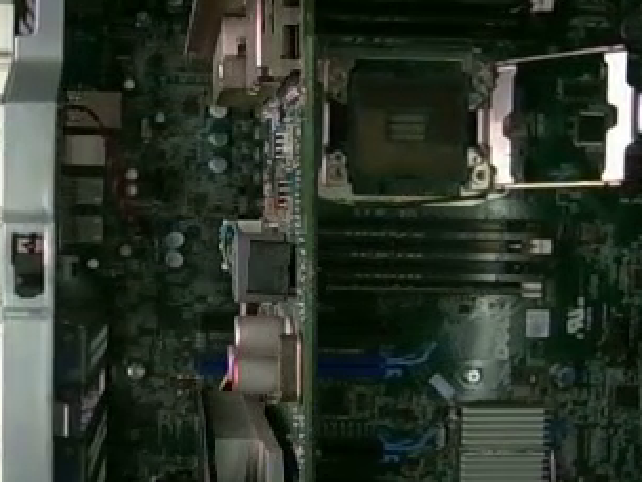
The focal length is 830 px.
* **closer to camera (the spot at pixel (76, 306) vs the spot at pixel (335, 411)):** spot at pixel (76, 306)
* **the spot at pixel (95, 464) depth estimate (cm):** 33
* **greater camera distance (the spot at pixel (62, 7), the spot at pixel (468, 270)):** spot at pixel (468, 270)
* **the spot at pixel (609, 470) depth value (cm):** 43
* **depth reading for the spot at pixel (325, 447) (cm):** 41
